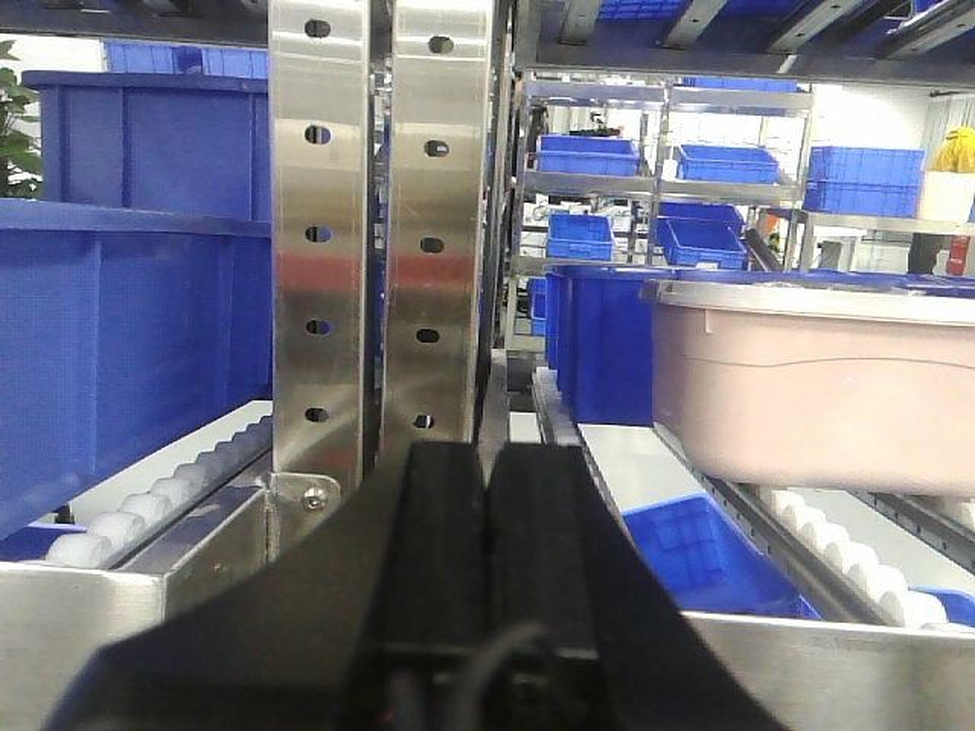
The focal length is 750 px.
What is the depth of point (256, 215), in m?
0.815
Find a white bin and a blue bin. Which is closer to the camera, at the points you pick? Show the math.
White bin: at (786, 387), depth ≈ 54.1 cm
Blue bin: at (137, 311), depth ≈ 45.6 cm
Depths: 45.6 < 54.1
Answer: blue bin
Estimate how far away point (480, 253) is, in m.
0.387
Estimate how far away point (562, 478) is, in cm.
10.2
